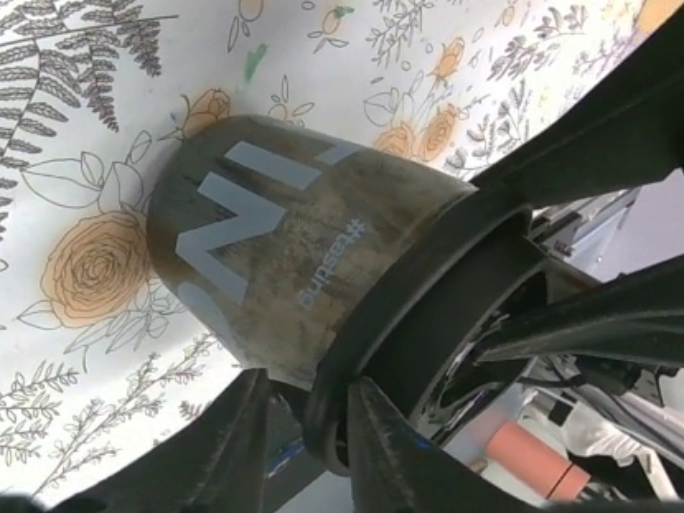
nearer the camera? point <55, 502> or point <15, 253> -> point <15, 253>
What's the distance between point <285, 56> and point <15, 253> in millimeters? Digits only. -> 106
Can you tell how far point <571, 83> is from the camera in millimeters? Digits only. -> 436
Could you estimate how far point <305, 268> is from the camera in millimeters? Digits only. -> 153
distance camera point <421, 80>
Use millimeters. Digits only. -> 290
